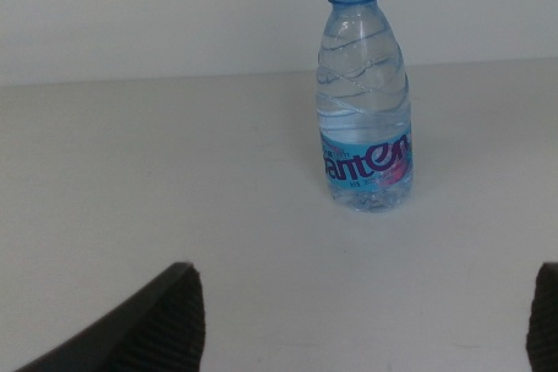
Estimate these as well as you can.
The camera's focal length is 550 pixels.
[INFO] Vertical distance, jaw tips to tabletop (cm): 16.1
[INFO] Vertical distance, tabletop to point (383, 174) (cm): 3.6
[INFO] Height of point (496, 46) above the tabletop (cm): 1.9
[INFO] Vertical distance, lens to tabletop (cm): 25.0
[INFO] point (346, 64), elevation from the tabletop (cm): 11.9
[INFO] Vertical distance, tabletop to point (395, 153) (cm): 5.0
